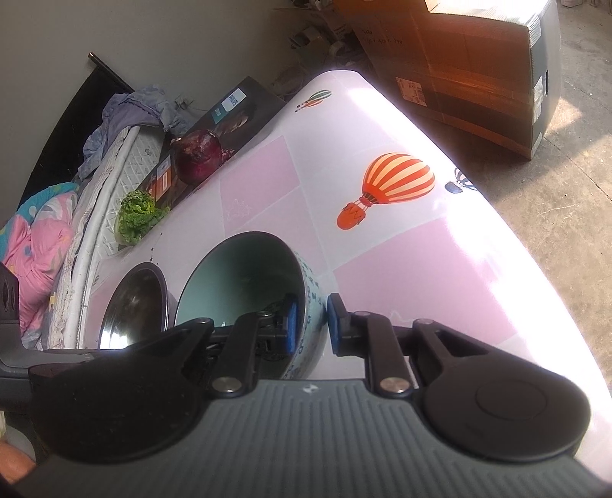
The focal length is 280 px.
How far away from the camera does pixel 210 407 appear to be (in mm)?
48

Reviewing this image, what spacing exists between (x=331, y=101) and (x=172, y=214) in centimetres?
27.8

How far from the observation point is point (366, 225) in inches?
8.34

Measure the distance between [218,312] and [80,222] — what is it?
816mm

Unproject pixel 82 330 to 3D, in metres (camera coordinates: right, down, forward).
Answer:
(-0.577, 0.244, 0.521)

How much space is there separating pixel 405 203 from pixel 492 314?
104mm

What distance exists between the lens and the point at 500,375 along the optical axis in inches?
2.01

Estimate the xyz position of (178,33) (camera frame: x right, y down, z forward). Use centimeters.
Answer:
(-74.7, -113.5, 118.8)

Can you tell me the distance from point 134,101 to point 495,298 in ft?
5.270

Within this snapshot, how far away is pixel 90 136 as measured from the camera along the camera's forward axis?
117.8 cm

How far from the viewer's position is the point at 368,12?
1.961 feet

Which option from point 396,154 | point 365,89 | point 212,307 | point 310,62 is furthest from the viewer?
point 310,62

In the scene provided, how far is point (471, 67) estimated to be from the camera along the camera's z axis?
1.741 feet

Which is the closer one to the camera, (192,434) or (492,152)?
(192,434)

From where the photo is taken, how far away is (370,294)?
0.604ft

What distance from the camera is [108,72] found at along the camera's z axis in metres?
1.158

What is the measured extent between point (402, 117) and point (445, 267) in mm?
205

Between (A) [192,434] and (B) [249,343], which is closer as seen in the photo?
(A) [192,434]

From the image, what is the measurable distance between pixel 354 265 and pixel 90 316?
0.567m

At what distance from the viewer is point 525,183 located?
1.975 ft

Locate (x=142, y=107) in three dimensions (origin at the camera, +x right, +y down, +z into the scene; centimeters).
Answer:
(-84.9, -64.4, 116.1)

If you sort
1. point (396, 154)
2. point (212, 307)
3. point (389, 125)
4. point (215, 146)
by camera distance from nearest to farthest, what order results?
1. point (212, 307)
2. point (396, 154)
3. point (389, 125)
4. point (215, 146)

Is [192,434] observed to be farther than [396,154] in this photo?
No
